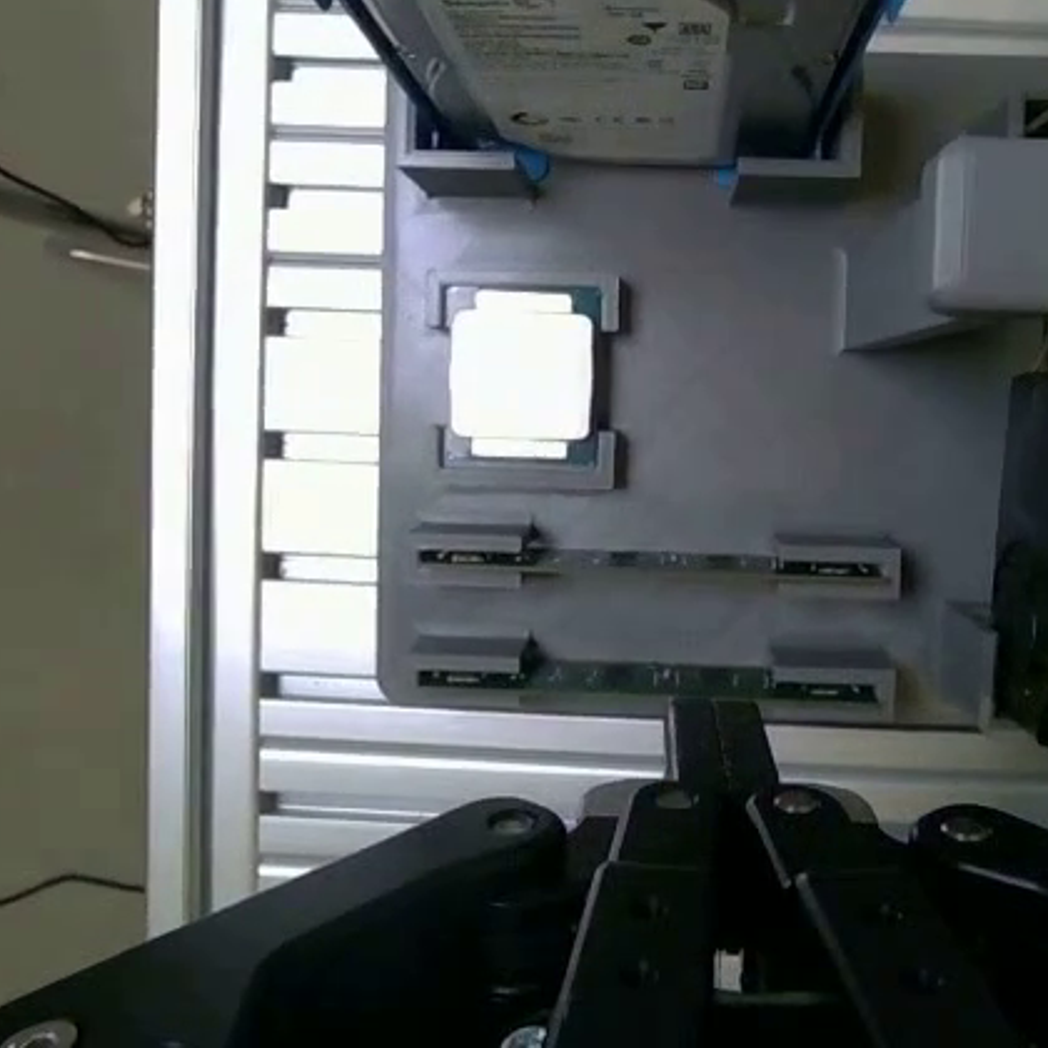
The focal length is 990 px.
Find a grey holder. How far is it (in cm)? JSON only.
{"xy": [787, 450], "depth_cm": 30.6}
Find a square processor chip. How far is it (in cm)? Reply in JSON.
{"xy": [522, 375], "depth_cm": 29.3}
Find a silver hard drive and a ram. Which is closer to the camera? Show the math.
Silver hard drive: at (592, 38), depth ≈ 20.5 cm
Ram: at (650, 669), depth ≈ 30.7 cm
Compare the depths: 20.5 < 30.7
Closer to the camera: silver hard drive
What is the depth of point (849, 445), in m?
0.305
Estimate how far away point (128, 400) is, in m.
1.196
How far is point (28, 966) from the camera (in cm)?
125.4
